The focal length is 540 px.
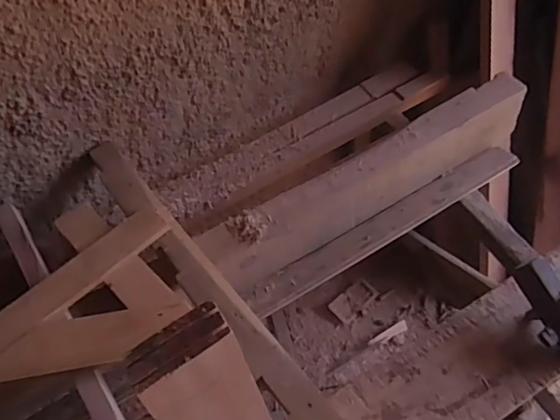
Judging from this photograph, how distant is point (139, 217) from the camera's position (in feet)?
2.728

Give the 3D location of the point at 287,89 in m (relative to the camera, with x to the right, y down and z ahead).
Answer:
(0.017, -0.259, 1.152)

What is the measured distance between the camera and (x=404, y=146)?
935 mm

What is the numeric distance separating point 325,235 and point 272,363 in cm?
30.4

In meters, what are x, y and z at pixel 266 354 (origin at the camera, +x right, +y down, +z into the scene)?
(-0.017, 0.188, 0.701)

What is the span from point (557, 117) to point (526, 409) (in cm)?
61.8

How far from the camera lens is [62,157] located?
94.4 centimetres

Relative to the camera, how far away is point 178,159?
1.099 metres

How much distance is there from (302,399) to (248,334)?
0.372ft

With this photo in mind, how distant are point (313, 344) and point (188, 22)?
0.917 metres

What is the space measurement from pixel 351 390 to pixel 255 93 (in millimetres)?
637

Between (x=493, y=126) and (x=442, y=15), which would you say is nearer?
(x=493, y=126)

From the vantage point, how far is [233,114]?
3.607 feet

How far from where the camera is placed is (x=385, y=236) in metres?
0.966

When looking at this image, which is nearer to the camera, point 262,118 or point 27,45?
point 27,45

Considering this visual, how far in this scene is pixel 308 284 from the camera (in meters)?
0.907

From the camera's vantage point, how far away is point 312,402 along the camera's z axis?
66.4 cm

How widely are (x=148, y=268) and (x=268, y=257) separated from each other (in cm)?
19.7

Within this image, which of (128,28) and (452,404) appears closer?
(452,404)

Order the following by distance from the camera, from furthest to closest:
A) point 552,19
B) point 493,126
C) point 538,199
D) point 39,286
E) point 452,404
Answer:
point 538,199 → point 552,19 → point 493,126 → point 39,286 → point 452,404

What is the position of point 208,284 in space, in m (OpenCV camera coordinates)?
(-0.103, 0.107, 0.775)

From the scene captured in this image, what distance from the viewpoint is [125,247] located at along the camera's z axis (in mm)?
814

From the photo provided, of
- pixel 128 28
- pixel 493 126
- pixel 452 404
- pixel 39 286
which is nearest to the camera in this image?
pixel 452 404
